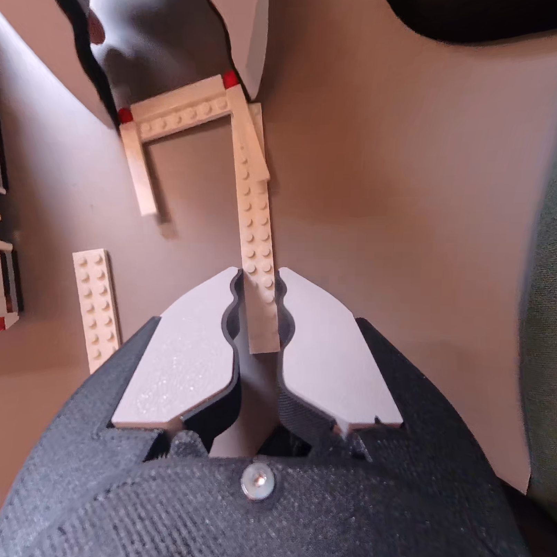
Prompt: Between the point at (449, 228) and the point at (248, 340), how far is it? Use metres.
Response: 0.122 metres.

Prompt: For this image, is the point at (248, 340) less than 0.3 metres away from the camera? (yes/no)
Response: Yes.

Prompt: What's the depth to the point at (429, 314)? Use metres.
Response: 0.153 metres.

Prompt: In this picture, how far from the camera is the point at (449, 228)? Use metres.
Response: 0.156 metres.

